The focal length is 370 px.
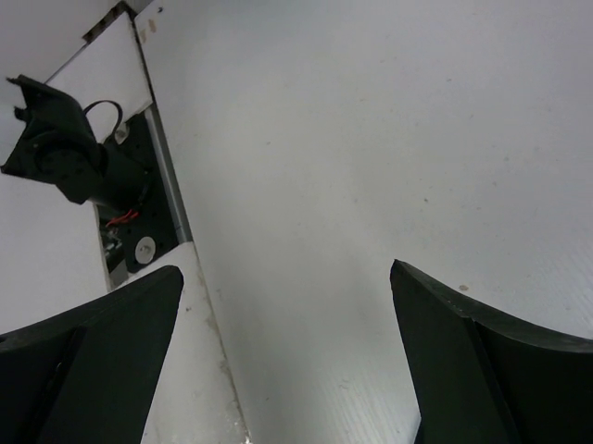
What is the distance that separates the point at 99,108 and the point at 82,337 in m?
0.518

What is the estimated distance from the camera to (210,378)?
0.327 m

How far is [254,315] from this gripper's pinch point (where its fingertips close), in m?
0.188

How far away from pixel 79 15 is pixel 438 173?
0.572 metres

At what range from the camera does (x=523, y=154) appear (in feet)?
0.843

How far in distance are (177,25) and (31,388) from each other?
1.685 ft

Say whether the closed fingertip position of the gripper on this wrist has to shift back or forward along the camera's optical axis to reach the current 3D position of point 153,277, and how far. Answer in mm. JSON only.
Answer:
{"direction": "back", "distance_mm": 24}

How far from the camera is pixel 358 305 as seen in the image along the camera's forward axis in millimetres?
285

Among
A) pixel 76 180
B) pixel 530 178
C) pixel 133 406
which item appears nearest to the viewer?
pixel 133 406

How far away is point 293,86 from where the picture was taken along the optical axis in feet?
1.195

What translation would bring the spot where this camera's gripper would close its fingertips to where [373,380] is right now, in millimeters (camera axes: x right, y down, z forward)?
(60, 95, 117)

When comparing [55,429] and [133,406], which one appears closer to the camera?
[55,429]

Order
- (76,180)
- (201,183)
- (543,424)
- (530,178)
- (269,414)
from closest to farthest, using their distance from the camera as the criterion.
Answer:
(543,424), (530,178), (269,414), (76,180), (201,183)

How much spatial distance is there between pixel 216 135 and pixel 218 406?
268mm

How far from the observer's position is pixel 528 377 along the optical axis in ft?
0.198

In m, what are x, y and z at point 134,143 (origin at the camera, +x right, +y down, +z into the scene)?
(-0.201, -0.099, 0.447)

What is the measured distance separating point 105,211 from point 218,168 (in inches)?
6.96

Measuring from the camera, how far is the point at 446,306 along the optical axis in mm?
95

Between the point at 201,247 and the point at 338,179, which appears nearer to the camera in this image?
the point at 338,179

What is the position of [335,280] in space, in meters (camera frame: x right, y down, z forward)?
(0.030, 0.046, 0.298)

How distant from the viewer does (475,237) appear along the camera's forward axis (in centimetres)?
25.9

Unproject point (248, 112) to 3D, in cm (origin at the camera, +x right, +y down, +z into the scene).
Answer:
(-5.2, -11.8, 38.3)

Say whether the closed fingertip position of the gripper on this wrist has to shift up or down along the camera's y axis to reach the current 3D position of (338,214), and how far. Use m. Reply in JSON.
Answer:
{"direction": "up", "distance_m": 0.028}

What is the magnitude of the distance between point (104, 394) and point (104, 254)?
15.41 inches

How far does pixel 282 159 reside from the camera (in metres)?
0.350

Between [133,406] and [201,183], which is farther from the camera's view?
[201,183]

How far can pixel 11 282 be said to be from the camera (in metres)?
0.511
